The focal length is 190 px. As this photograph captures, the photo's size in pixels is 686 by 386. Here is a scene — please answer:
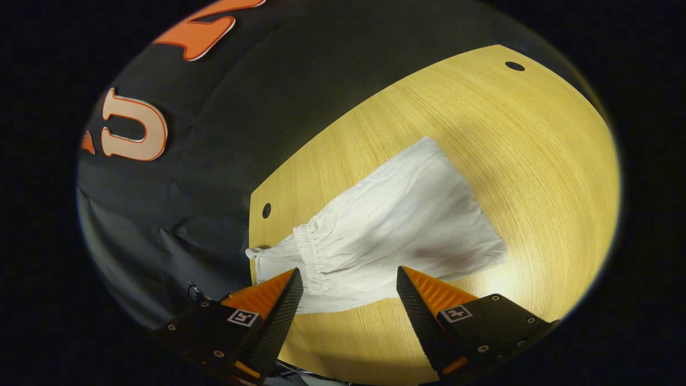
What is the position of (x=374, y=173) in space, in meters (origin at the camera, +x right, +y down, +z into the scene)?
(0.055, -0.039, 0.318)

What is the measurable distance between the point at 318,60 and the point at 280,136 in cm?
26.5

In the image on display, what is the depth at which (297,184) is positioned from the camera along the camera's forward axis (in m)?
0.527

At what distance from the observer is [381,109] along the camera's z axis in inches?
15.70

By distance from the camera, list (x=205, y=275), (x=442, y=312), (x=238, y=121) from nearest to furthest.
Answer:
(x=442, y=312)
(x=238, y=121)
(x=205, y=275)

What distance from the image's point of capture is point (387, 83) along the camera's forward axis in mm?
396

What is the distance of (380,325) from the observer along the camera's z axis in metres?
0.242

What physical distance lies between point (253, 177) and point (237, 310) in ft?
1.988

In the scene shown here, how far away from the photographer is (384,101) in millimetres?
402

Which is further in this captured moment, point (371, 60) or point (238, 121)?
point (238, 121)

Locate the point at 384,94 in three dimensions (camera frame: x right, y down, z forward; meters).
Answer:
(0.109, -0.295, 0.409)

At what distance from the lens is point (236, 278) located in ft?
2.072

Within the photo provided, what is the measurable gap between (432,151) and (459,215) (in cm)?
11.5

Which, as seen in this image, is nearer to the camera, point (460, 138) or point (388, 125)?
point (460, 138)

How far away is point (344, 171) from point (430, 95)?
284mm

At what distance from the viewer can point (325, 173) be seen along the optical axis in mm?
455

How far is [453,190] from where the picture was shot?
0.207 meters

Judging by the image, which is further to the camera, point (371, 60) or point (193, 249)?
point (193, 249)

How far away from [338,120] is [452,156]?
13.73 inches

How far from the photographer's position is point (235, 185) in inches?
23.17

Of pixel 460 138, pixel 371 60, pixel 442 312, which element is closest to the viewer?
pixel 442 312

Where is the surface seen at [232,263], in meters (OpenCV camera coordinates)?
(-0.498, 0.355, 0.656)

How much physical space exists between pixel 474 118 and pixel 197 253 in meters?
1.051
